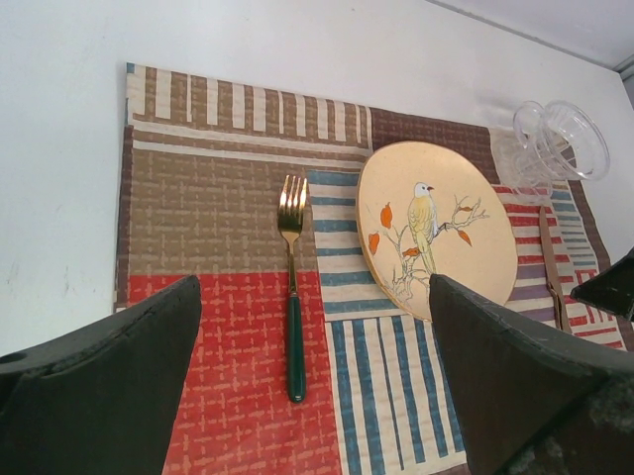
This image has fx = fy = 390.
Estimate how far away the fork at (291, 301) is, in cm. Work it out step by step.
Physical size: about 19.9 cm
Edges: (291, 401), (292, 175)
Size in pixels = sqrt((292 - 291)^2 + (401 - 175)^2) = 226 px
Distance from the camera = focal length * physical size / size in pixels = 390 * 19.9 / 226 = 34.3 cm
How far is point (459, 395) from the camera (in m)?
0.12
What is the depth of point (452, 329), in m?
0.12
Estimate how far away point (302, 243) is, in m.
0.35
